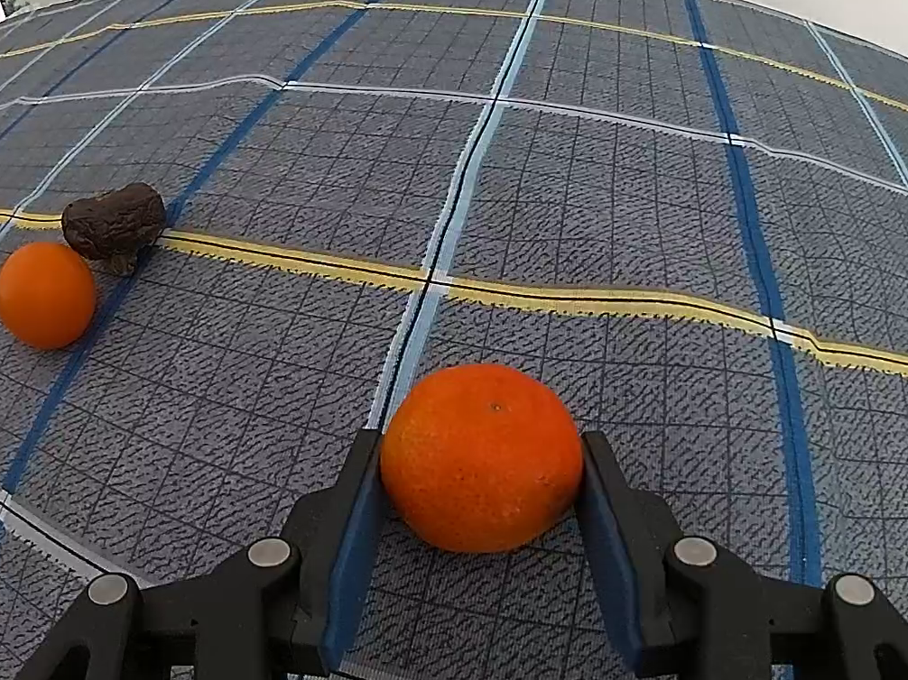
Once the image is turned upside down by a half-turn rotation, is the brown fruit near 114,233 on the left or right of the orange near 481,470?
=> Right
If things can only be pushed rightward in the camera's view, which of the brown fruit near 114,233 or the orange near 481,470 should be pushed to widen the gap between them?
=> The orange
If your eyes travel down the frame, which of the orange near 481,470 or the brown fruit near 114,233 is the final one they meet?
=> The orange
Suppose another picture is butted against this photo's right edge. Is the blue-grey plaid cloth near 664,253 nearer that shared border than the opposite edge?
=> Yes
